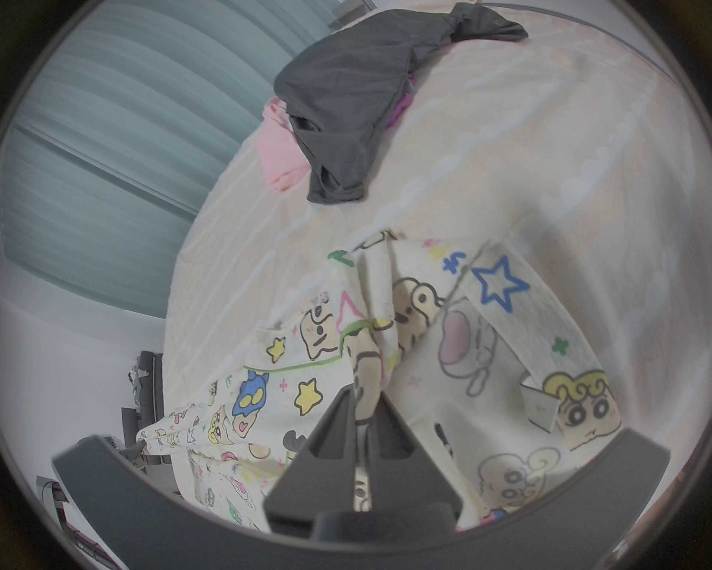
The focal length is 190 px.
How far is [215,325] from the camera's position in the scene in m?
0.270

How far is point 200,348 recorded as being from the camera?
11.68 inches

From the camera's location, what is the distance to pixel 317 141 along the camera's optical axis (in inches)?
6.21

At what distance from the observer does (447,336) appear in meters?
0.094

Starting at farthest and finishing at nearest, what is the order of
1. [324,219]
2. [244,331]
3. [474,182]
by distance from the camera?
[244,331] → [324,219] → [474,182]

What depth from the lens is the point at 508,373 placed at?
0.071 metres

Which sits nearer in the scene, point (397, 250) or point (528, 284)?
point (528, 284)

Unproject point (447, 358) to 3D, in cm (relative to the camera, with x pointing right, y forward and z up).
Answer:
(4.8, 9.0, -3.7)

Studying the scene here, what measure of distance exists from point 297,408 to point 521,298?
14.6 cm

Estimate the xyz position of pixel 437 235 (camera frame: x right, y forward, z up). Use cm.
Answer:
(5.2, 11.2, 3.1)

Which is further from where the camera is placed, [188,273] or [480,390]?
[188,273]

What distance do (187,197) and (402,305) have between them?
169.8 centimetres

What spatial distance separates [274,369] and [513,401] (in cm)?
15.4

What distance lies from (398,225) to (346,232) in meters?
0.046

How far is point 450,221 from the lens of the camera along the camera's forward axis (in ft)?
0.359

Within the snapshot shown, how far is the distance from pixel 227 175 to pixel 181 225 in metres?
0.991

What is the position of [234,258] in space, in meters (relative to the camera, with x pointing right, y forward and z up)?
(-0.199, 0.287, 0.046)

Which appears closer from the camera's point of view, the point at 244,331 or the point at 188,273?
the point at 244,331

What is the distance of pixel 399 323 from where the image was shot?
0.101 metres

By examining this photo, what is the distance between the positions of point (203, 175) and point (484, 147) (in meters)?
1.588

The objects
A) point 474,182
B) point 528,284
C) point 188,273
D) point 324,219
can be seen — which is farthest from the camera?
point 188,273

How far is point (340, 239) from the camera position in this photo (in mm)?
159

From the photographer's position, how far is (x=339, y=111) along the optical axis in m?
0.149
